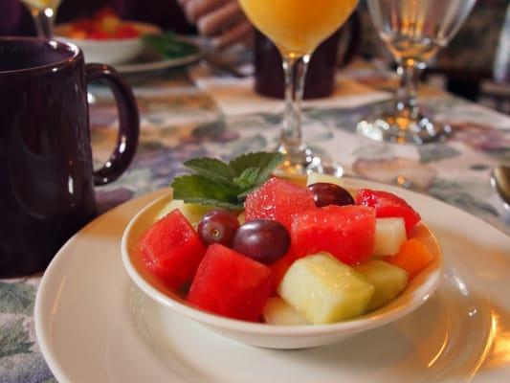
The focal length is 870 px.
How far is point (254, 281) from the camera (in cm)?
34.4
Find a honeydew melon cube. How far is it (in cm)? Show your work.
Location: (325, 289)
Endpoints: (281, 281), (370, 298)
Size in the image = sqrt((370 - 281)**2 + (298 - 281)**2) = 91 px
Actual size ~ 3.5 cm
Depth = focal length * actual size / size in the image = 870 * 3.5 / 91 = 33.5 cm
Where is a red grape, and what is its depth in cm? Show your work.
Location: (262, 240)
Endpoints: (233, 238), (290, 241)
Size in the image = sqrt((290 - 233)**2 + (241 - 238)**2) = 57 px
Actual size ~ 2.3 cm
Depth = focal length * actual size / size in the image = 870 * 2.3 / 57 = 35.1 cm
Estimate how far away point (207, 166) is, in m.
0.43
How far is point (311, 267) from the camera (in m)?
0.34
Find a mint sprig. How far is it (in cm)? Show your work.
Location: (224, 179)
Endpoints: (173, 192), (282, 160)
Size in the image = sqrt((282 - 173)**2 + (192 - 160)**2) = 114 px
Actual size ~ 5.4 cm
Depth = focal length * actual size / size in the image = 870 * 5.4 / 114 = 41.2 cm
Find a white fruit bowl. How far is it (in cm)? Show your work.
Location: (268, 330)
Endpoints: (130, 276), (417, 307)
Size in the image = sqrt((417 - 130)**2 + (307 - 276)**2) = 289 px
Actual size ~ 11.1 cm
Depth = focal length * actual size / size in the image = 870 * 11.1 / 289 = 33.4 cm
